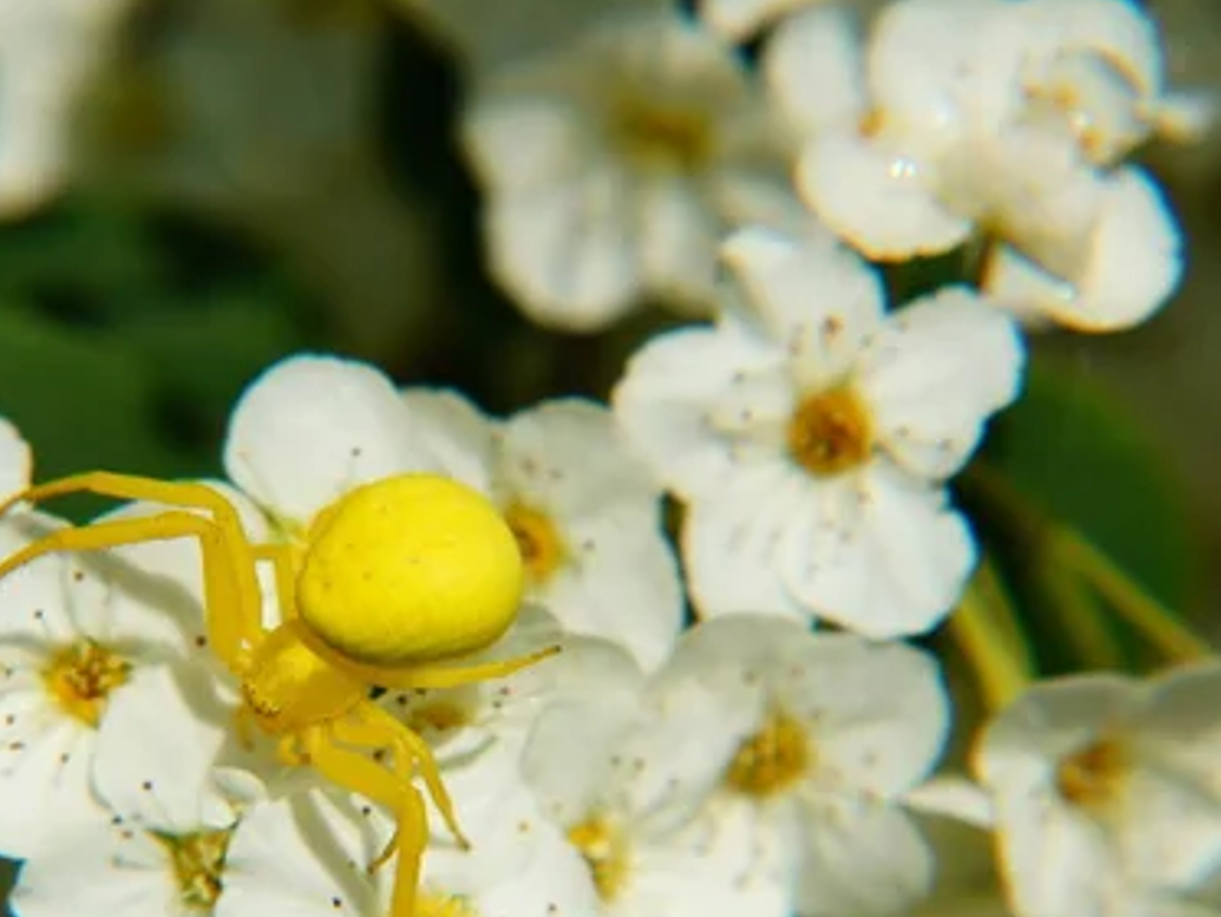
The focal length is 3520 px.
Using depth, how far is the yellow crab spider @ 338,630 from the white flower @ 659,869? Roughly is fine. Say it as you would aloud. Eleven millimetres.
